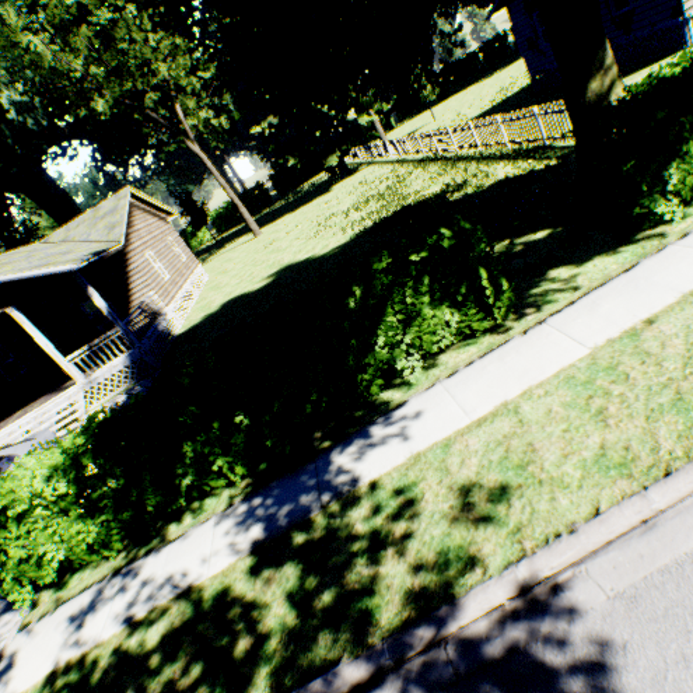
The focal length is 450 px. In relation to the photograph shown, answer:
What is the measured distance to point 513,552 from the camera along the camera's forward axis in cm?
408

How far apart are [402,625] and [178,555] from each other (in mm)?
4002

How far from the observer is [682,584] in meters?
3.33

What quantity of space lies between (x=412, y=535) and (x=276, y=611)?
1.69m

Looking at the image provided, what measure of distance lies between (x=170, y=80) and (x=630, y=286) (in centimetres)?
3775

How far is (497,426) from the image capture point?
542 cm

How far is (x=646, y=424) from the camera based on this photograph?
14.4 feet

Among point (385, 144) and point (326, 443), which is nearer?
point (326, 443)

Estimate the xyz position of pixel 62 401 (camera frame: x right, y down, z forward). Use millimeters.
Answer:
(-10616, 2001, 17068)

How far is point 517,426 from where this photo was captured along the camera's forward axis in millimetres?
5252

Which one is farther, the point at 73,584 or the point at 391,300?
the point at 73,584

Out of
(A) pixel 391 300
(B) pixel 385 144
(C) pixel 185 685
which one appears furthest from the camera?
(B) pixel 385 144

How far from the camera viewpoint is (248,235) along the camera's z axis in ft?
133

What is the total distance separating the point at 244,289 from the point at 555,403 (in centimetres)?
1782

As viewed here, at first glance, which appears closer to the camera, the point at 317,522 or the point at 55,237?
the point at 317,522

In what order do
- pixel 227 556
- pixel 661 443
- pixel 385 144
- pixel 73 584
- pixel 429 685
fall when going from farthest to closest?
1. pixel 385 144
2. pixel 73 584
3. pixel 227 556
4. pixel 661 443
5. pixel 429 685

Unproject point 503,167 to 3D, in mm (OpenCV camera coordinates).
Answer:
(5393, -6179, 15074)

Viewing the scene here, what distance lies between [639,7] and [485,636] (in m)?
21.8

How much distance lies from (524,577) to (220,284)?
24.3 meters

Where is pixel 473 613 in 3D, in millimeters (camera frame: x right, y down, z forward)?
(1096, 2283, 3892)

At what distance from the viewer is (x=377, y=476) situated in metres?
5.83

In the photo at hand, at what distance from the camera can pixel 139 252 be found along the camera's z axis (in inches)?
848

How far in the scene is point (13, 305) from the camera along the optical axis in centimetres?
1554
